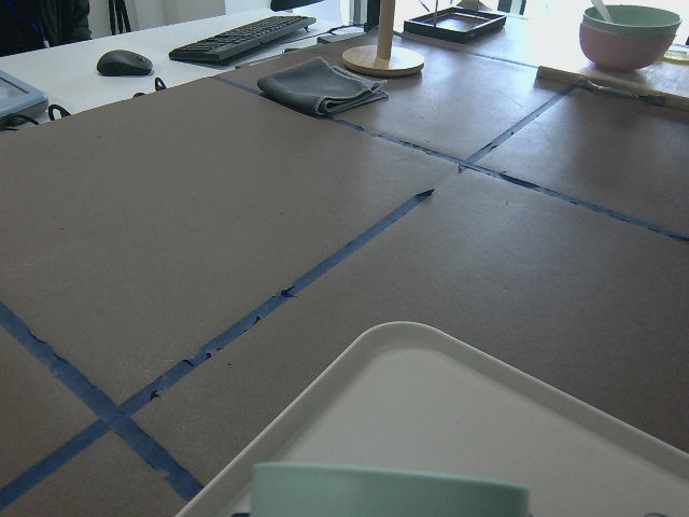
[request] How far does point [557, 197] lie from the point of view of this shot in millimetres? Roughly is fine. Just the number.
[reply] 459
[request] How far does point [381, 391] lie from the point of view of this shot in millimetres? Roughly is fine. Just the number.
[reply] 271
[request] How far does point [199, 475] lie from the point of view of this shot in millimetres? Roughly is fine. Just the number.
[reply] 232
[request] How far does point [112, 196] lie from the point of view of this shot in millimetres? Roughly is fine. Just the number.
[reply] 428
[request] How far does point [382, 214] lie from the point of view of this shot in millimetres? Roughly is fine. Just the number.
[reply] 421
